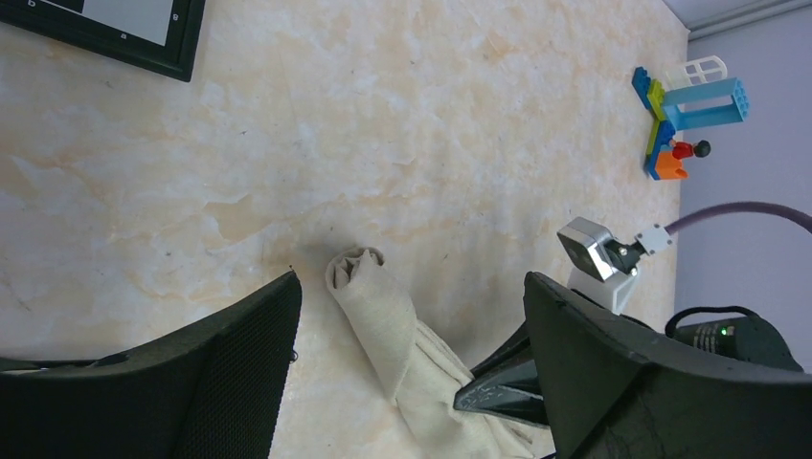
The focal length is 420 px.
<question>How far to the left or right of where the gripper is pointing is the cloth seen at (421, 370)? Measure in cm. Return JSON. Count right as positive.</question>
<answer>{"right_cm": 0.7}</answer>
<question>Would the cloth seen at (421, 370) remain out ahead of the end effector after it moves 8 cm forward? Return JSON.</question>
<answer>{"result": false}</answer>
